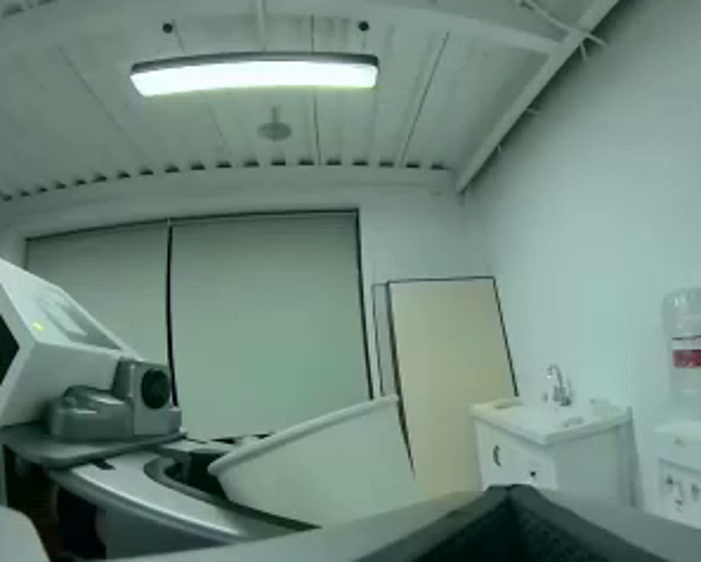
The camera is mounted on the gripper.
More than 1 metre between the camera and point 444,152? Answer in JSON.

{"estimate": true}

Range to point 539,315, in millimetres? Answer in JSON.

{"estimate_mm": 2021}

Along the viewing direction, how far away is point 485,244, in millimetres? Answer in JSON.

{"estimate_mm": 2858}

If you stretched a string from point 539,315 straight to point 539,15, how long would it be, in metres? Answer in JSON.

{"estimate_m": 1.741}

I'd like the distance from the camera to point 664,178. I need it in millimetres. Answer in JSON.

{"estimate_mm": 986}

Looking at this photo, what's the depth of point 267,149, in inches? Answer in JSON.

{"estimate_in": 118.0}

